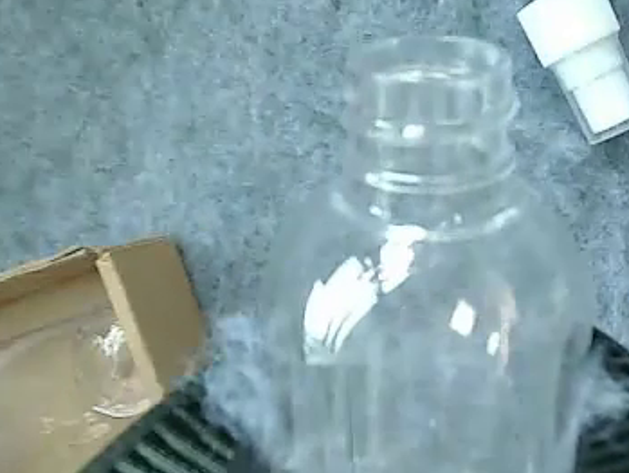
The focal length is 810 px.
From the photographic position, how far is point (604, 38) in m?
0.208

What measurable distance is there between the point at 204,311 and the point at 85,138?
2.81 inches

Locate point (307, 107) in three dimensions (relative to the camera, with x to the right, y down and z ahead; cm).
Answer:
(-0.2, -4.0, 25.1)

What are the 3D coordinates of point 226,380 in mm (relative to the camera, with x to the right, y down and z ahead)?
(-12, 20, 114)

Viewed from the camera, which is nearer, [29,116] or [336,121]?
[336,121]

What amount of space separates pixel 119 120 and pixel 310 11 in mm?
75

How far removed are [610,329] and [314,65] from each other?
0.117 meters

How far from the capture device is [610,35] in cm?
20.8

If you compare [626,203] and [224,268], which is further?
[224,268]

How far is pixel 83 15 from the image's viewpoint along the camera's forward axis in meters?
0.272

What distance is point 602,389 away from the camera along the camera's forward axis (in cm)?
10.9

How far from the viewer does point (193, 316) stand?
26.6 centimetres

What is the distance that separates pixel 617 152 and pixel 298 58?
9.8 cm

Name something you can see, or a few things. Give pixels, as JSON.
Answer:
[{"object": "clear bottle", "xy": [431, 320]}]

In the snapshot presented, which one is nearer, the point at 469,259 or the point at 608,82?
the point at 469,259

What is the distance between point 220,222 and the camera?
267 mm

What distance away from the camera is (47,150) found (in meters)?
0.284

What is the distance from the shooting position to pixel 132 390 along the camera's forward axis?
0.282 metres
